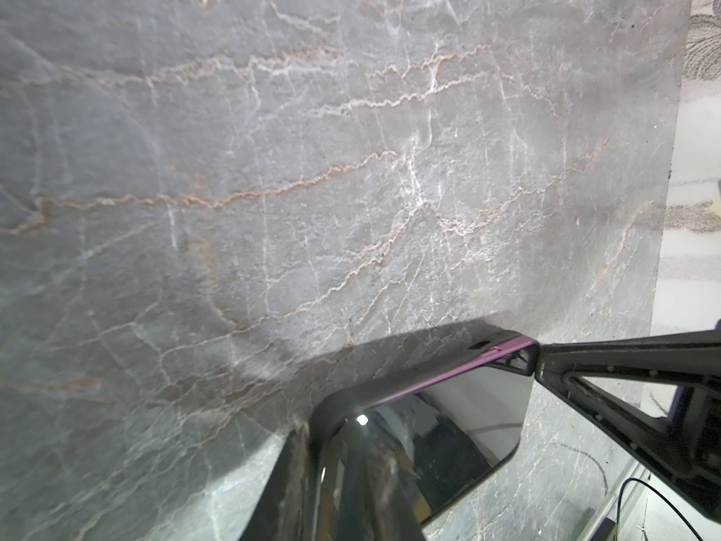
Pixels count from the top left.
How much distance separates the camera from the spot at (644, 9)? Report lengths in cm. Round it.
29 centimeters.
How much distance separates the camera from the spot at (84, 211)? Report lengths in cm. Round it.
7 centimeters.
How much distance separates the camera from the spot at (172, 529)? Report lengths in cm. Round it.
9 centimeters.
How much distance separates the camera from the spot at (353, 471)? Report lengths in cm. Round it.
11 centimeters.
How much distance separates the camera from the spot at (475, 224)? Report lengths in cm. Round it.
16 centimeters.
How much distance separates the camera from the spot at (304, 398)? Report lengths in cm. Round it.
11 centimeters.
